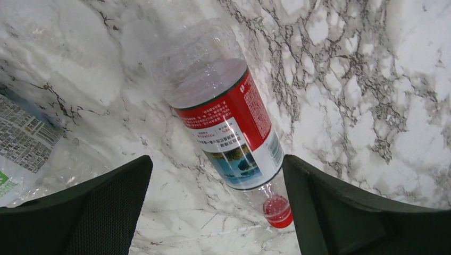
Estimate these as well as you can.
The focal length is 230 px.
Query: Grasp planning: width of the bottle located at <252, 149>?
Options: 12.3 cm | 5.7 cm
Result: 5.7 cm
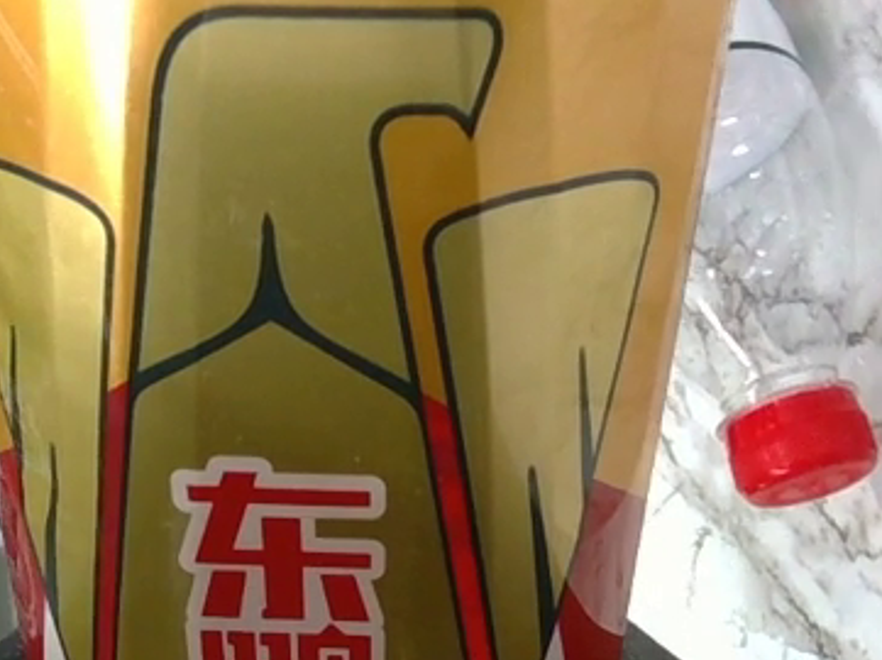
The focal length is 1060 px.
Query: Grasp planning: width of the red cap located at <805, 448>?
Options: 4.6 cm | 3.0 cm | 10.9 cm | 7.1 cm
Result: 3.0 cm
